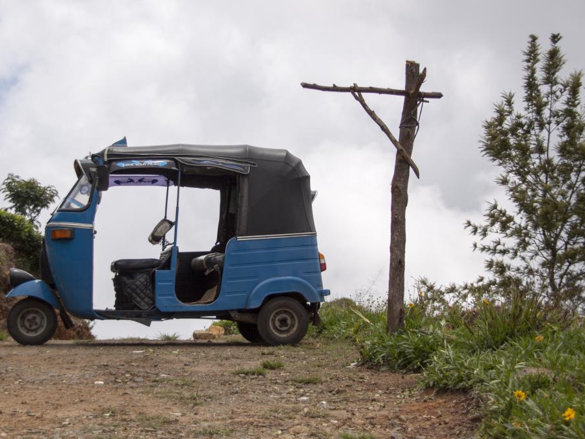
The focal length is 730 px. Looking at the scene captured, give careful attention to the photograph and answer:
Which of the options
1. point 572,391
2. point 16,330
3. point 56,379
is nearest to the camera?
point 572,391

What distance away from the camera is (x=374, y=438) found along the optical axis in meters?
4.90

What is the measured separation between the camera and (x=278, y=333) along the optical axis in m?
9.96

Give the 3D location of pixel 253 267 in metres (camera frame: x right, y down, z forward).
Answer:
(-0.51, 0.64, 9.72)

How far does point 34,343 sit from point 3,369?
93.7 inches

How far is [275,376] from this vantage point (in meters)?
7.28

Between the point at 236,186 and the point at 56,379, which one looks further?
the point at 236,186

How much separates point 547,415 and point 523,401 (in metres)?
0.33

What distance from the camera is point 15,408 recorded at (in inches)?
215

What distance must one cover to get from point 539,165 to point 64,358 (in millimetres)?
12205

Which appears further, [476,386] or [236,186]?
[236,186]

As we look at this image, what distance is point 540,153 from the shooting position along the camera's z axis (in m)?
16.9

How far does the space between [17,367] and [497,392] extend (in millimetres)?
4796

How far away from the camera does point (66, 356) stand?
329 inches

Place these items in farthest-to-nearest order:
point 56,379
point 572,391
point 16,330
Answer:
point 16,330, point 56,379, point 572,391

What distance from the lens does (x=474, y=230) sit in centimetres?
1719

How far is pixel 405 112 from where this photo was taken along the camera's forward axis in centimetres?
896

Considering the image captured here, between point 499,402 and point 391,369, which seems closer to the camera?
point 499,402

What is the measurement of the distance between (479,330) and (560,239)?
35.5 ft

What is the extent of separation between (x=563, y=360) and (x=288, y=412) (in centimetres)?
209

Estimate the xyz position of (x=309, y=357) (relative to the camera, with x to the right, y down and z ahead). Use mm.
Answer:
(208, 1664, 8831)

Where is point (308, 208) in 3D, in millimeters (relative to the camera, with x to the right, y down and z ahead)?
(222, -154, 10190)

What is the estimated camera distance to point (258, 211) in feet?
32.1
